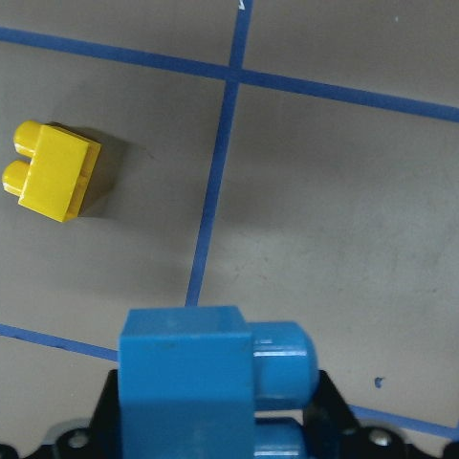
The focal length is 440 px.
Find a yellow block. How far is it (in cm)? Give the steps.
Position in the image: (49, 185)
Endpoints: (34, 209), (61, 128)
Apparent span = sqrt((61 - 34)^2 + (209 - 128)^2) = 85 px
True span ≈ 6.3 cm
Depth = focal length * true span / apparent span = 440 * 6.3 / 85 = 32.6 cm
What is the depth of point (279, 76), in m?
0.327
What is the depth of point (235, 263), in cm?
35.4
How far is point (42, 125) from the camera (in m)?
0.318
